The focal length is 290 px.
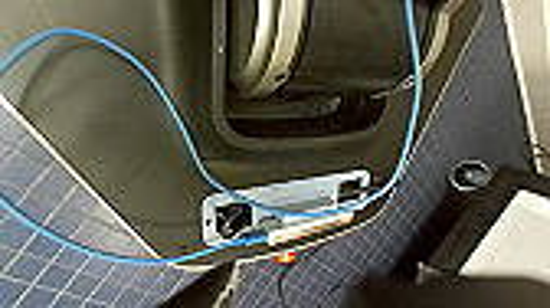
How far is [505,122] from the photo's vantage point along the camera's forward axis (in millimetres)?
1233

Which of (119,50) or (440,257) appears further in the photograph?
(440,257)

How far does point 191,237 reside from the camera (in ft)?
0.901

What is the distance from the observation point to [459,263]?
92.2 centimetres

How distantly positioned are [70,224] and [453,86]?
3.693 feet

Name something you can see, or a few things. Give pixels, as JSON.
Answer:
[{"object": "blue cable", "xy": [188, 139]}]

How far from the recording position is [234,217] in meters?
0.275

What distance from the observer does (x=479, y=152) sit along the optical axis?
1.199 metres

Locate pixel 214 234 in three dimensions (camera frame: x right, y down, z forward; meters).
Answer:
(-0.054, 0.070, 0.282)

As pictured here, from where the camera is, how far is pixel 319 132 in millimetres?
306

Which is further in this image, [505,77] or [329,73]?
[505,77]

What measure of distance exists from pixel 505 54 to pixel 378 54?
3.900 ft

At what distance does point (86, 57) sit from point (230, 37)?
0.103 meters

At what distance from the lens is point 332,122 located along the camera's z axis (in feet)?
1.124

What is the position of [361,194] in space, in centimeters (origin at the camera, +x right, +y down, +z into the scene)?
(11.5, 4.3, 37.1)

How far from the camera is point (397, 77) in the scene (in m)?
0.257

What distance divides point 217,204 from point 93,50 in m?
0.159

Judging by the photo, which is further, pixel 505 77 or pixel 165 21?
pixel 505 77
